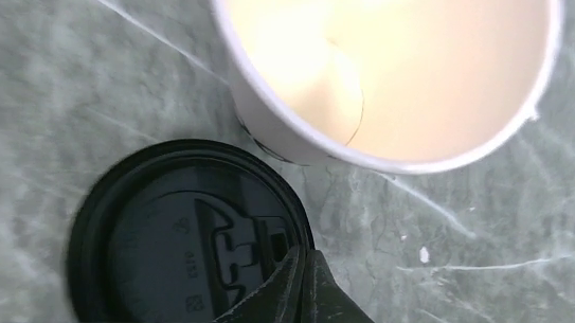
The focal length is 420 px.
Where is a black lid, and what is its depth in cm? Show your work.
Pixel: (191, 222)
Opposite edges: (71, 231), (309, 231)
Apparent size = 309 - 71 = 238 px
Actual size ~ 9.1 cm
Distance = focal length * actual size / apparent size = 420 * 9.1 / 238 = 16.1 cm
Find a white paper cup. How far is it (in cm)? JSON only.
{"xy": [402, 64], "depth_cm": 16.9}
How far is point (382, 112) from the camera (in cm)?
18.2
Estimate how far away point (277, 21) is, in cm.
18.3
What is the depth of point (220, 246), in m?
0.169
